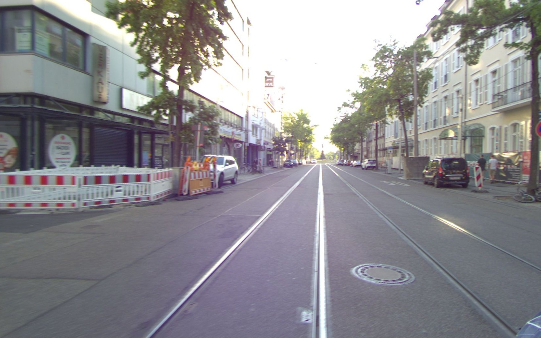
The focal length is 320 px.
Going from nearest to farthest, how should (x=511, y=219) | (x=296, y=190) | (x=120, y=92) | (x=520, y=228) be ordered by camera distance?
(x=520, y=228)
(x=511, y=219)
(x=296, y=190)
(x=120, y=92)

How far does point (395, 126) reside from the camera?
53032 millimetres

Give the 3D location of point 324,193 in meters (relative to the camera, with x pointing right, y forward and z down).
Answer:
(2.32, 13.84, 0.99)

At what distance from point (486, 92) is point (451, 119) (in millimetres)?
6928

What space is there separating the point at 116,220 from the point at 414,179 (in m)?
23.5

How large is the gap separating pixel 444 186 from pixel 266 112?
4495cm

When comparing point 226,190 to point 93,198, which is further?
point 226,190

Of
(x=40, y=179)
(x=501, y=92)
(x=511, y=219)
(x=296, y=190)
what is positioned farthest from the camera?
(x=501, y=92)

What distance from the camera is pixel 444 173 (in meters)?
18.8

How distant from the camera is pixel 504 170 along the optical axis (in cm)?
2064

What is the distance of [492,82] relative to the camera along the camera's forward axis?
23.6 m

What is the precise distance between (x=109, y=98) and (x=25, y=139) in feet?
14.5

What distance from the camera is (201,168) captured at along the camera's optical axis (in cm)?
1371

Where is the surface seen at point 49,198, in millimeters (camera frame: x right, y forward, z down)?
(-7223, 10763, 919)

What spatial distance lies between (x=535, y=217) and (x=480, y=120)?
20030 mm

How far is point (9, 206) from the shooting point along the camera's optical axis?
920 cm

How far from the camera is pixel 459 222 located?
7.69 m

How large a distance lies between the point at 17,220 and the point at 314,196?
9204mm

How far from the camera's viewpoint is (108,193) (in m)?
13.0

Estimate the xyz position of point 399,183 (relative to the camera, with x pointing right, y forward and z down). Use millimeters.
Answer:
(7991, 19832, 873)

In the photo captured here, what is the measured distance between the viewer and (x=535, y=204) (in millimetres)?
11002

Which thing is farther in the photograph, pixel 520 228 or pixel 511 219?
pixel 511 219

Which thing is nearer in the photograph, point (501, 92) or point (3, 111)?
point (3, 111)
